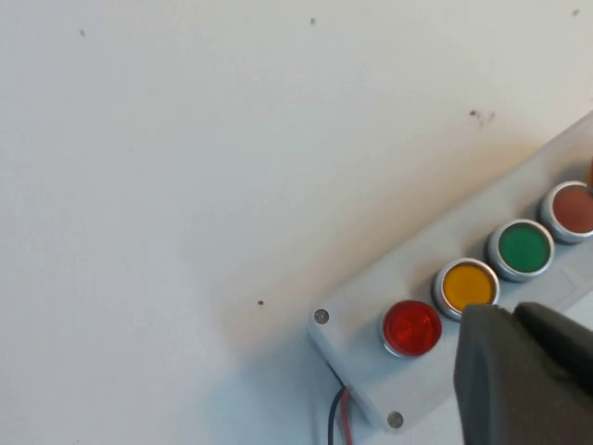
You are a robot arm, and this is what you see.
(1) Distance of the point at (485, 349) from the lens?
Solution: 9.7 centimeters
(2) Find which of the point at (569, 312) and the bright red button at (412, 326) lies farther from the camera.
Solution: the point at (569, 312)
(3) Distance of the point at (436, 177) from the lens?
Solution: 35.7 centimeters
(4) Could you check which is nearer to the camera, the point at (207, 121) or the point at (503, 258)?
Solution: the point at (503, 258)
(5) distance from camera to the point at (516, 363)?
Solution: 9.1 centimeters
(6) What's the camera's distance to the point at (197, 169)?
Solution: 36.3 centimeters
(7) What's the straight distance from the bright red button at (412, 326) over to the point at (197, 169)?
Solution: 18.1 centimeters
